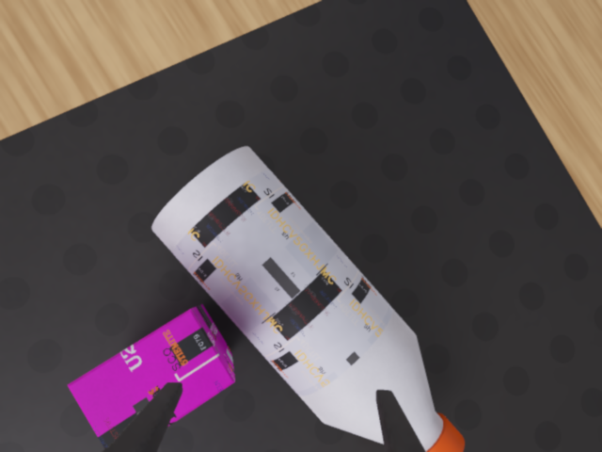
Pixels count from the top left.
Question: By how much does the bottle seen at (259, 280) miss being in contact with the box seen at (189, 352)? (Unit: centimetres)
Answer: around 0.7 centimetres

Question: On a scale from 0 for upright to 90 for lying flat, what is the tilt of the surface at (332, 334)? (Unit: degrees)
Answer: around 84 deg

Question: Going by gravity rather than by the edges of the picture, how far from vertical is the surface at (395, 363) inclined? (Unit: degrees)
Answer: around 73 deg

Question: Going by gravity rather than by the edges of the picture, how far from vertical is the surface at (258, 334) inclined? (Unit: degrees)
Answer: around 30 deg

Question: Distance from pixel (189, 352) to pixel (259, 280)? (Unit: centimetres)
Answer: around 4.8 centimetres

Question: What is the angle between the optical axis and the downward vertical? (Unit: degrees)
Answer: around 12 deg

